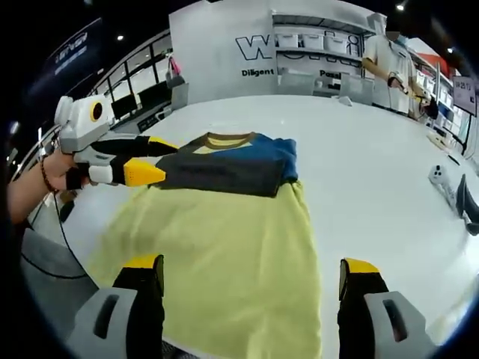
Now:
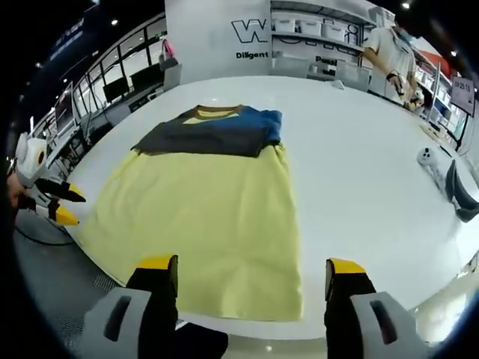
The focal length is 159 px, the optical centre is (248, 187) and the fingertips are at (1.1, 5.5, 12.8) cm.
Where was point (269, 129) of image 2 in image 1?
[286, 163]
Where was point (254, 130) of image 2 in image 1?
[269, 163]
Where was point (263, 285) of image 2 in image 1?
[285, 331]
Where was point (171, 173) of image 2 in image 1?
[185, 214]
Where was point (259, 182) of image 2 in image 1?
[278, 227]
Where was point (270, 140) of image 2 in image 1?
[288, 177]
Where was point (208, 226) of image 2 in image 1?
[228, 276]
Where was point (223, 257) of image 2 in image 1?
[245, 308]
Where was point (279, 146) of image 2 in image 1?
[296, 184]
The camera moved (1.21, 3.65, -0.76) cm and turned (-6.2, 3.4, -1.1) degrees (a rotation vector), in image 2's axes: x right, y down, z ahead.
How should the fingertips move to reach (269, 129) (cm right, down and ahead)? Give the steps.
Same point in image 1: (286, 163)
Lens distortion: too large to triangulate
Estimated depth ≈ 28.3 cm
Right of the camera ≈ 4.0 cm
Down from the camera ≈ -10.9 cm
Offset = (right, down, depth) − fingertips = (4.0, -10.9, 28.3) − (1.1, 5.5, 12.8) = (2.9, -16.4, 15.5) cm
Between the fingers? no
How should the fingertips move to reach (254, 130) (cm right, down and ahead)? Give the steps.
Same point in image 1: (269, 163)
Lens distortion: too large to triangulate
Estimated depth ≈ 29.8 cm
Right of the camera ≈ 1.1 cm
Down from the camera ≈ -11.2 cm
Offset = (right, down, depth) − fingertips = (1.1, -11.2, 29.8) − (1.1, 5.5, 12.8) = (0.0, -16.7, 17.0) cm
Between the fingers? no
